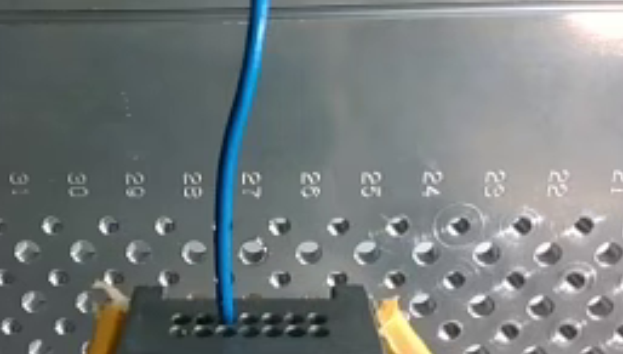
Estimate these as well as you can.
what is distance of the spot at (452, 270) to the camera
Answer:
Close to 25.7cm.
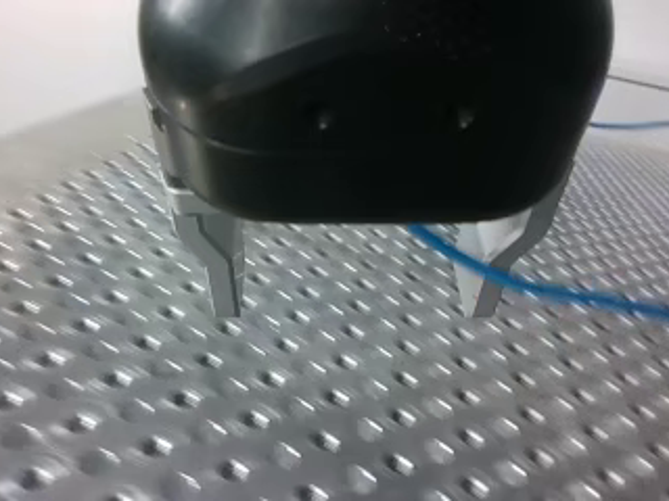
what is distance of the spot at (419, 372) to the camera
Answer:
Close to 21.1cm.
